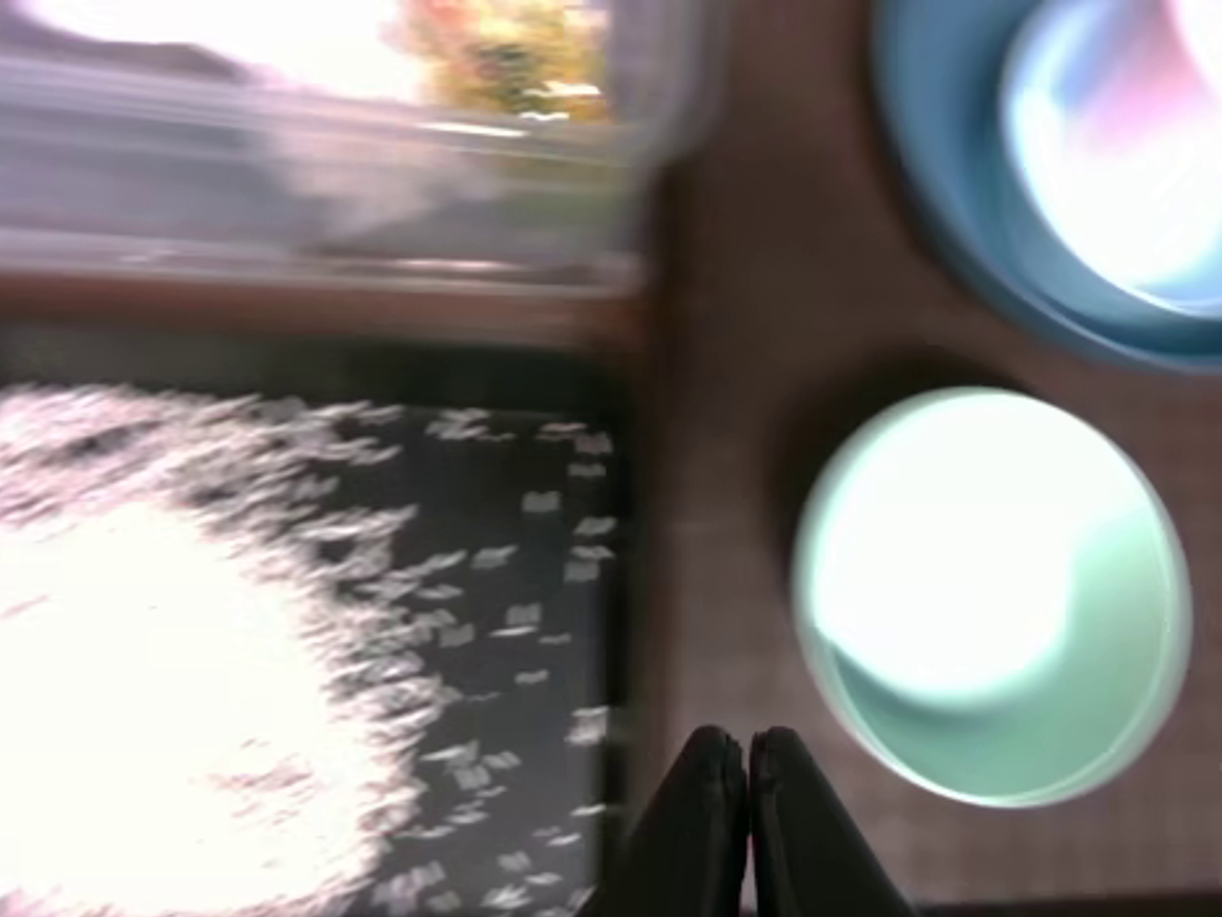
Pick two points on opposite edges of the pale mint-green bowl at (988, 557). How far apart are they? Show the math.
True size ≈ 12.0 cm
Edge pixels: (992, 390), (992, 805)
Size in pixels = 805 - 390 = 415 px
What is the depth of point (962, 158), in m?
0.28
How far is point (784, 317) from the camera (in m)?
0.30
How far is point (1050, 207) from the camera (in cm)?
26.8
